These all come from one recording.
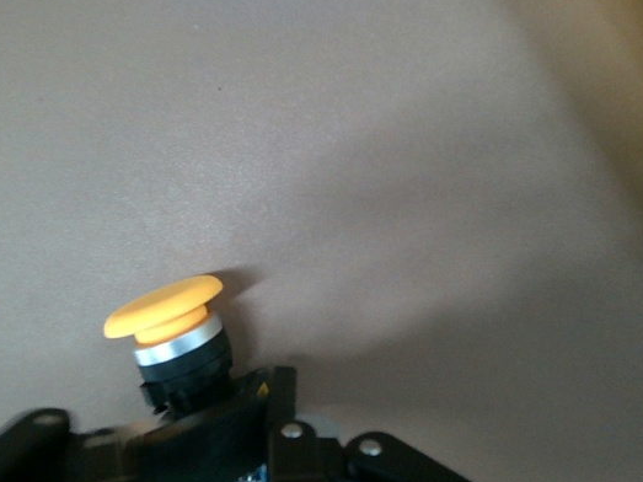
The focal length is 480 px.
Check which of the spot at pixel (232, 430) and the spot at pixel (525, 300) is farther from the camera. The spot at pixel (525, 300)
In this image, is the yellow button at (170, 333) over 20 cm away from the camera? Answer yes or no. No
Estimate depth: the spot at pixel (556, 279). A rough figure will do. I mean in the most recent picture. 16 cm
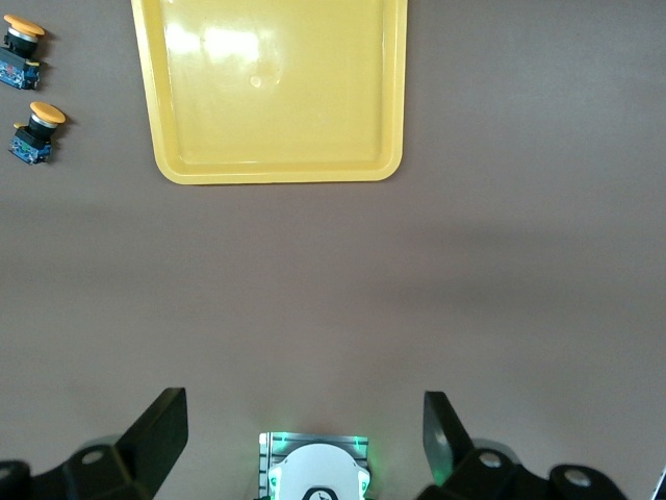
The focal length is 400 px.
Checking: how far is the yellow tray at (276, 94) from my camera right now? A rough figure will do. 54 cm
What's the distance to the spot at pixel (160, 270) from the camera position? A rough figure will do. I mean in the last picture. 62 cm
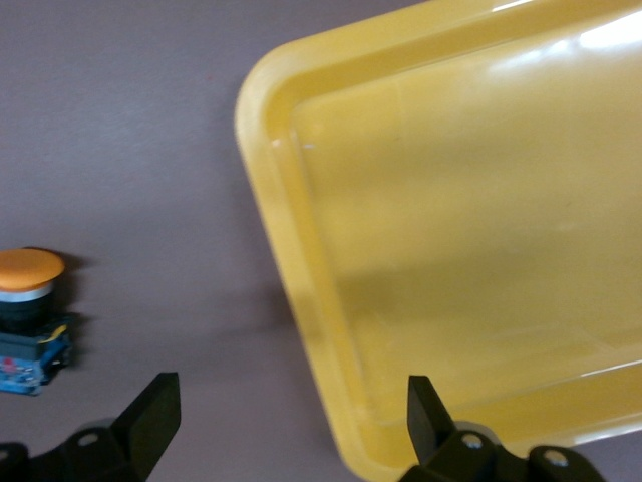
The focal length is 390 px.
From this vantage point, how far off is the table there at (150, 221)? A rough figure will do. 23 cm
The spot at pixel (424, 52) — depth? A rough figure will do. 20 cm
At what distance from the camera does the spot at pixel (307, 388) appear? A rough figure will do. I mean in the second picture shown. 69 cm
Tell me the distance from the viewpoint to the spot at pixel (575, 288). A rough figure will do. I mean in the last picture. 24 cm
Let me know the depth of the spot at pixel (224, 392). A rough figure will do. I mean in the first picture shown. 16 cm
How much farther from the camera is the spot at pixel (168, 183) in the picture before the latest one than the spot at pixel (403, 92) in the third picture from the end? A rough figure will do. 42 cm
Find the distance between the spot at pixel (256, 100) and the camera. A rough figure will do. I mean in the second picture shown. 55 cm
